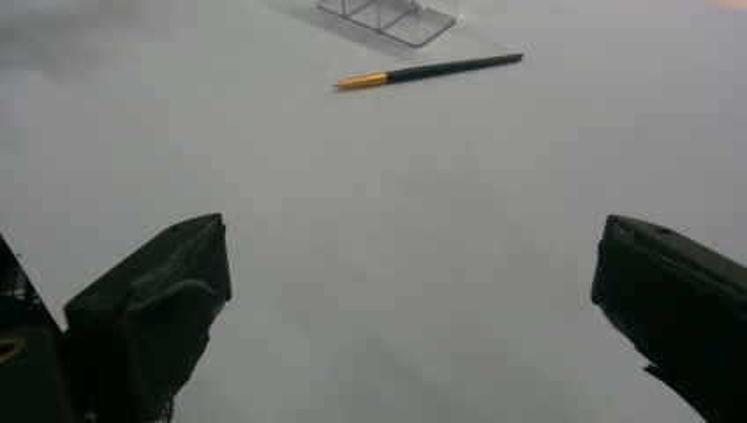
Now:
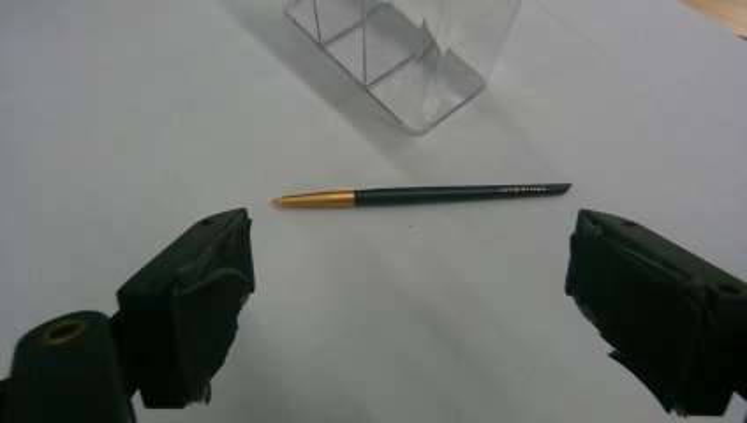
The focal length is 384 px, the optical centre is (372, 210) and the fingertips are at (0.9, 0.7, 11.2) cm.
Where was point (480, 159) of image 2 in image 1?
[462, 54]
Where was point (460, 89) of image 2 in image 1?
[440, 24]
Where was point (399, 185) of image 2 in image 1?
[415, 66]
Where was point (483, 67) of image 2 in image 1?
[451, 12]
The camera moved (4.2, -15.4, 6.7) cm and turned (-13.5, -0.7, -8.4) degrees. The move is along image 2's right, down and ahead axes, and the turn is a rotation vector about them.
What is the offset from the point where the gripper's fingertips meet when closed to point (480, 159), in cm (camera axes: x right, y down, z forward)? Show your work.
Match in image 1: (462, 54)
Lens distortion: small
Without the rotation = (462, 54) rotated by (13.5, 0.7, 8.4) degrees = (512, -47)
Parallax in y = -47 − 159 = -206 px
Pixels from centre = -47 − 210 = -257 px
Depth = (focal length × move down − pixels from centre × move ahead) / parallax = (384 × (-15.4) − (-257) × 6.7) / (-206) = (-5913.6 − (-1721.9)) / (-206) = -4191.7 / (-206) = 20.3 cm
Right of the camera = (x − centre x) × depth / focal length = (480 − 372) × 20.3 / 384 = 5.7 cm
Down from the camera = (y − centre y) × depth / focal length = (159 − 210) × 20.3 / 384 = -2.7 cm
From the fingertips = (right, down, depth) − fingertips = (5.7, -2.7, 20.3) − (0.9, 0.7, 11.2) = (4.8, -3.4, 9.1) cm
Would the fingertips close on that exact spot? no
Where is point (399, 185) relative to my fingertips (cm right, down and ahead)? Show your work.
Match in image 1: (415, 66)
Lens distortion: small
Without the rotation = (415, 66) rotated by (13.5, 0.7, 8.4) degrees = (456, -40)
Parallax in y = -40 − 185 = -225 px
Pixels from centre = -40 − 210 = -250 px
Depth = (focal length × move down − pixels from centre × move ahead) / parallax = (384 × (-15.4) − (-250) × 6.7) / (-225) = (-5913.6 − (-1675)) / (-225) = -4238.6 / (-225) = 18.8 cm
Right of the camera = (x − centre x) × depth / focal length = (399 − 372) × 18.8 / 384 = 1.3 cm
Down from the camera = (y − centre y) × depth / focal length = (185 − 210) × 18.8 / 384 = -1.2 cm
From the fingertips = (right, down, depth) − fingertips = (1.3, -1.2, 18.8) − (0.9, 0.7, 11.2) = (0.4, -1.9, 7.6) cm
Would the fingertips close on that exact spot? no
